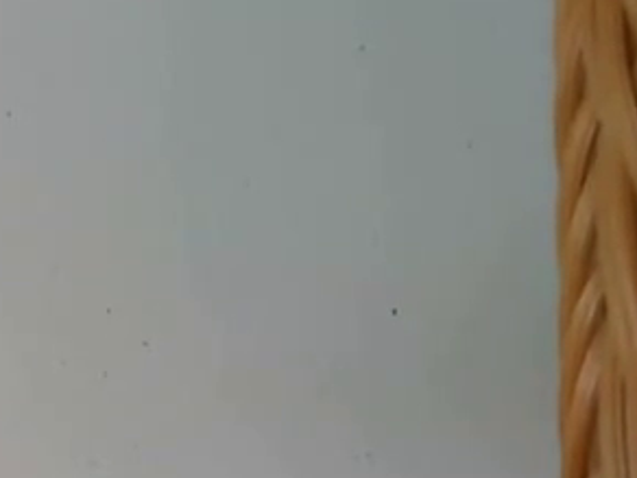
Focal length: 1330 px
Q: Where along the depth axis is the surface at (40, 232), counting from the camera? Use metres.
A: ~0.28m
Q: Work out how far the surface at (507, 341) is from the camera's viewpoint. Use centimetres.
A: ~33cm
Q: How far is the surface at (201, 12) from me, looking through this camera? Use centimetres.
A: ~30cm
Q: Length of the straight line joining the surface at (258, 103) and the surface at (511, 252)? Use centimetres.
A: ~8cm
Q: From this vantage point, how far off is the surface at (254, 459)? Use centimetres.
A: ~30cm
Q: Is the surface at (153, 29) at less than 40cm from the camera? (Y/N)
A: Y
